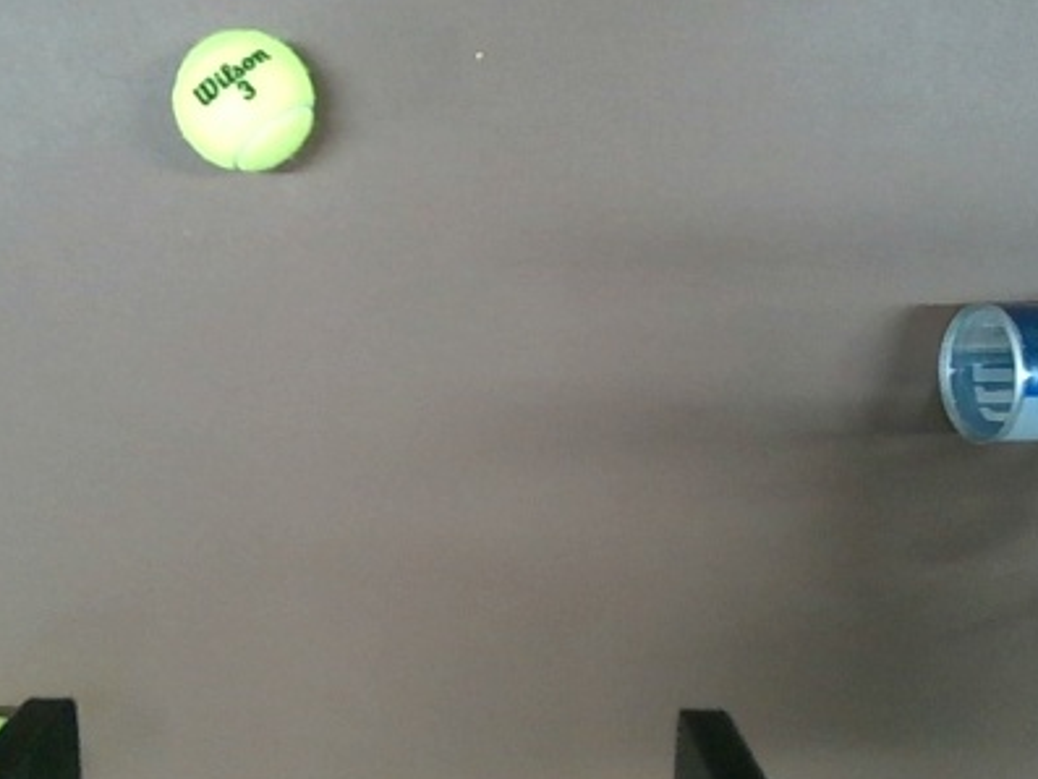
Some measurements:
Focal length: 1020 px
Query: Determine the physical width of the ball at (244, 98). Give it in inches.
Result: Roughly 2.7 inches
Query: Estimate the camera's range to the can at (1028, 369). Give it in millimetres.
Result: Roughly 511 millimetres
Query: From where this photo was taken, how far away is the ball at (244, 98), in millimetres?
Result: Roughly 477 millimetres
